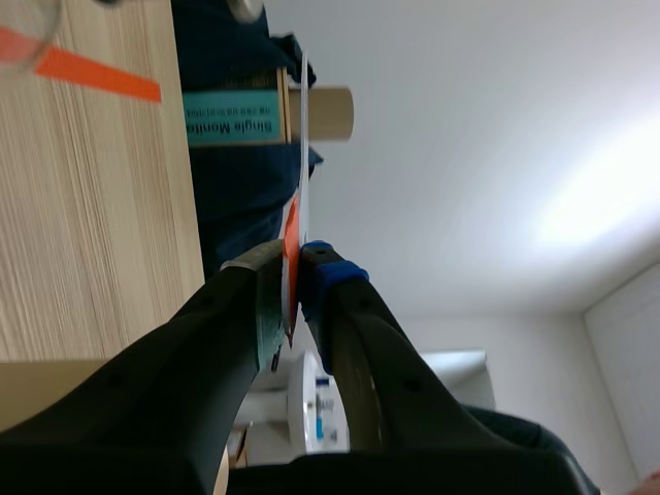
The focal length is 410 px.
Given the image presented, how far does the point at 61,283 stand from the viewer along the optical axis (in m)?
0.25

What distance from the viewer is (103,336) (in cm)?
28.8

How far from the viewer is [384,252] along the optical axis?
1877mm

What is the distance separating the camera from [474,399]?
2.63 metres

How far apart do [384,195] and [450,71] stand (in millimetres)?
542

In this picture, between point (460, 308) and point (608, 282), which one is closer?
point (608, 282)

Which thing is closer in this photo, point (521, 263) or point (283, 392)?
point (521, 263)

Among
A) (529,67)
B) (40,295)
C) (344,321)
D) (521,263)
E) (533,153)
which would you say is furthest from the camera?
(521,263)

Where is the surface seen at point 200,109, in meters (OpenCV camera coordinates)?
(-0.175, -0.175, 0.518)

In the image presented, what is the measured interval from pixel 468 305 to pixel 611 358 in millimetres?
849

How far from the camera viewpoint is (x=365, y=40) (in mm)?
1004

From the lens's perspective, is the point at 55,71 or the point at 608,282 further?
the point at 608,282

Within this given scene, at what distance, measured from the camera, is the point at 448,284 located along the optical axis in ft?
7.08

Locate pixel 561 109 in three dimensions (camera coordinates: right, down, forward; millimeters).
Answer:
(662, -398, 1174)

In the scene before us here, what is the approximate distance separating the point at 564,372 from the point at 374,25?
231.2 centimetres

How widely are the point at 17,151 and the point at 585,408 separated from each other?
2.83 metres

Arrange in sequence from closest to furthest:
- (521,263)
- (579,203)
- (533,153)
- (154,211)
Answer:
(154,211), (533,153), (579,203), (521,263)

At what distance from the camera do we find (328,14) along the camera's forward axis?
94.9 cm

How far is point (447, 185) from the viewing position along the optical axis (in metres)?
1.46

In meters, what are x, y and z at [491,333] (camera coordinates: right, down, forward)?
(0.968, 0.554, 2.513)

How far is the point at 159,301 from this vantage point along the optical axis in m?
0.38

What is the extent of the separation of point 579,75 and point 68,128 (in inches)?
48.60

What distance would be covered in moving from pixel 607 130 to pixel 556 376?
5.551ft
